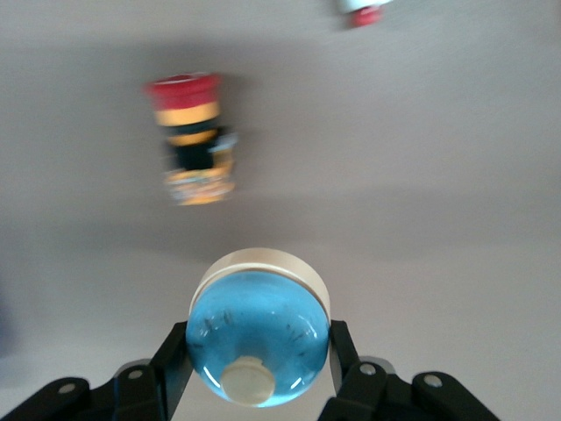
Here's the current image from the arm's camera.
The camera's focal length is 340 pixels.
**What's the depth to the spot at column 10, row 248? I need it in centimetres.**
About 27.4 centimetres.

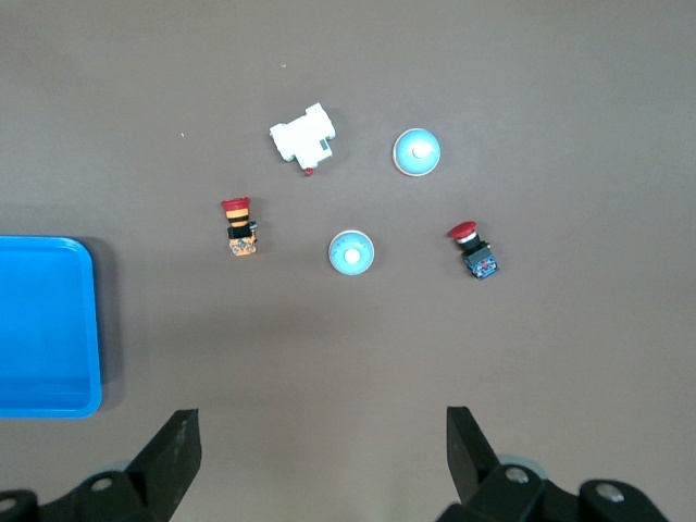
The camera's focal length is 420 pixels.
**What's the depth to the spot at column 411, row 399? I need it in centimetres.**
About 63.7 centimetres.

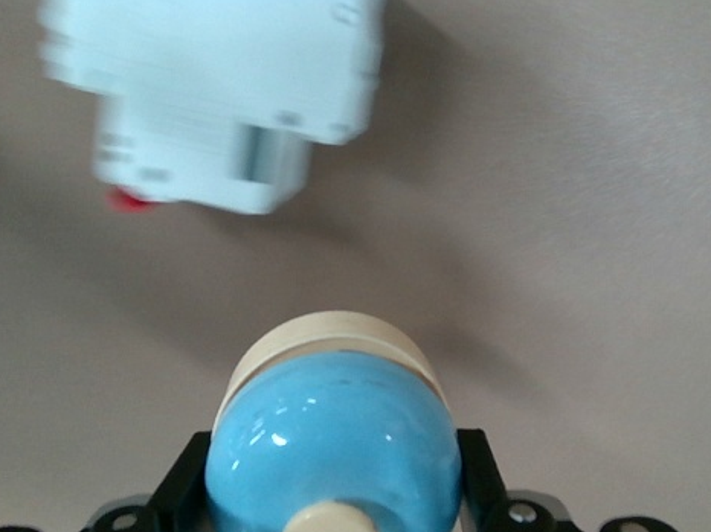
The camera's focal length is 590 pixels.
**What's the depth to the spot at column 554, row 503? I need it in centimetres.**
About 16.9 centimetres.

